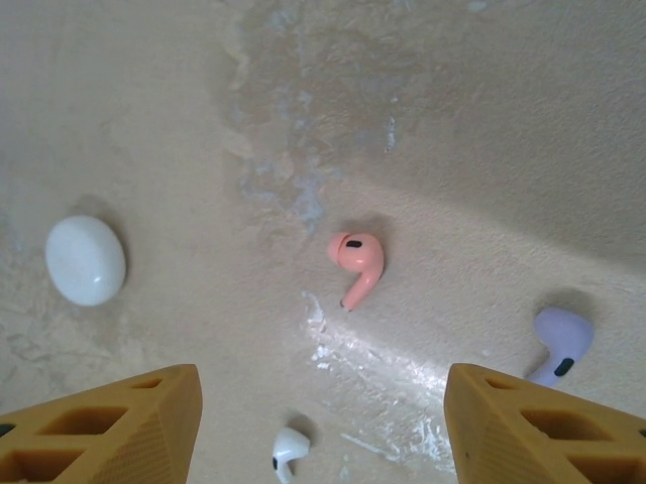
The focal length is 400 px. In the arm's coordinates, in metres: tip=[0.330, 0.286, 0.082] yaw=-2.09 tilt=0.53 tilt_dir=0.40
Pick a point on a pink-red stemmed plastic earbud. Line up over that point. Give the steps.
Pink-red stemmed plastic earbud: at (357, 252)
Where the gripper would land: (400, 310)
Gap right in the image ~ -0.012 m
Gap up in the image ~ 0.024 m
Image right, in the arm's axes = (cos(yaw), sin(yaw)) = (cos(-2.09), sin(-2.09)) = (-0.496, -0.868)
Image up, in the arm's axes = (-sin(yaw), cos(yaw)) = (0.868, -0.496)
Move = gap right * image right + gap up * image up = -0.012 * (-0.496, -0.868) + 0.024 * (0.868, -0.496) = (0.027, -0.001) m
Goal = tip + move = (0.330, 0.286) + (0.027, -0.001) = (0.357, 0.285) m
Length of the move = sqrt(0.027**2 + (-0.001)**2) = 0.027 m
Lined up before moving (within 0.02 m)? 0.027 >= 0.02, so no
